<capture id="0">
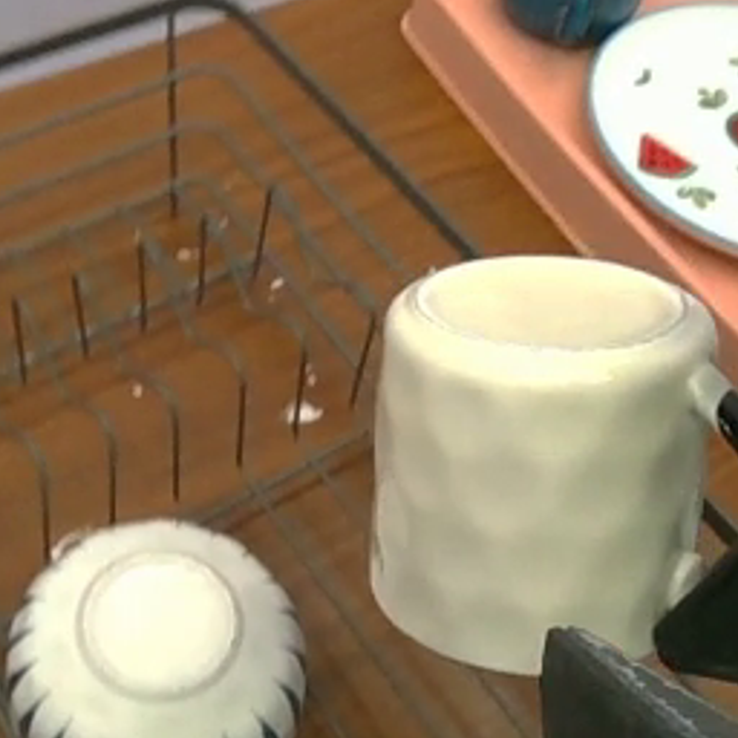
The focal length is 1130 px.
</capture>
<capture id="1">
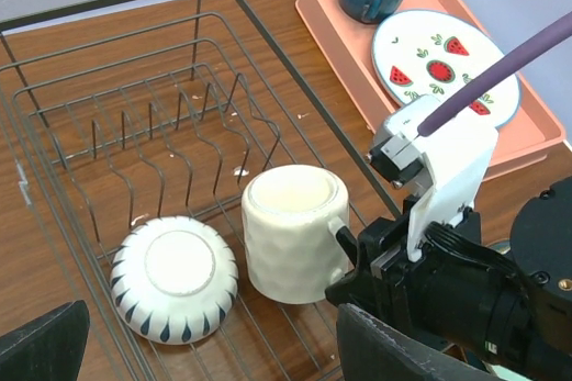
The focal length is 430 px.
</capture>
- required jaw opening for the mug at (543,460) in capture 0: 8.2 centimetres
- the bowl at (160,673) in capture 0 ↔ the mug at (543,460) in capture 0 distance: 16.7 centimetres
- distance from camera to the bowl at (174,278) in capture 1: 33.4 centimetres
